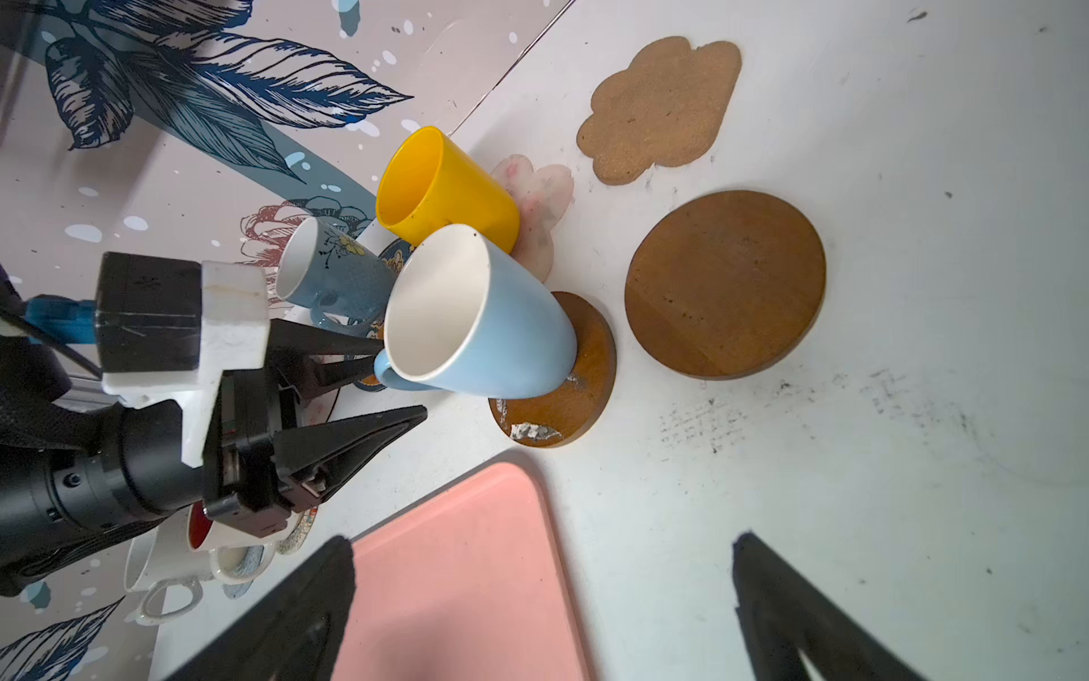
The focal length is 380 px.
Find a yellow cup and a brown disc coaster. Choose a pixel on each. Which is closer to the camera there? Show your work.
Yellow cup: at (437, 190), depth ≈ 26.8 cm
Brown disc coaster: at (724, 289), depth ≈ 21.9 cm
Depths: 21.9 < 26.8
Closer: brown disc coaster
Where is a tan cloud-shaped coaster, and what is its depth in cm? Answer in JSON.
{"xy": [659, 105], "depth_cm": 29.0}
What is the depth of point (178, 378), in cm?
14.4
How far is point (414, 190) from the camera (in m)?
0.322
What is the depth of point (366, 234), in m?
0.547
